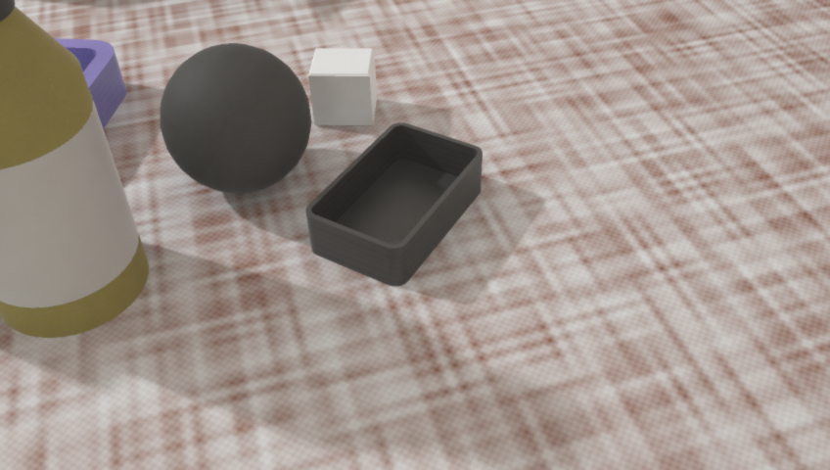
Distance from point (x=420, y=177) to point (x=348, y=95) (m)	0.051 m
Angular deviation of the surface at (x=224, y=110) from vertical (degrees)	40 deg
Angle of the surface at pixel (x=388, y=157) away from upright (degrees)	0 deg
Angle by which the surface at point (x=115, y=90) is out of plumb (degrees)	0 deg
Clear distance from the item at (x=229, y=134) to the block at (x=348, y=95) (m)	0.014 m
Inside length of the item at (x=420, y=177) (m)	0.061 m
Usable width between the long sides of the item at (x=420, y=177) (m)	0.037 m
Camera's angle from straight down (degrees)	47 deg
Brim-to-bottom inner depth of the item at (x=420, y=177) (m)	0.016 m
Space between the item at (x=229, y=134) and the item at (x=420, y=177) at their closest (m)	0.019 m
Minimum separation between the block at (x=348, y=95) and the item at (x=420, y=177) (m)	0.026 m
